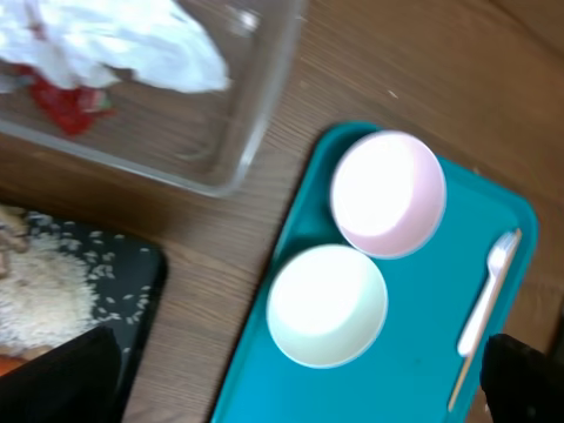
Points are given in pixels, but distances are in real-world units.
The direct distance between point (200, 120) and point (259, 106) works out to 0.06 meters.
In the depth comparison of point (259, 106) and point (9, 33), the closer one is point (9, 33).
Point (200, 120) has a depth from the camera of 0.36 meters.
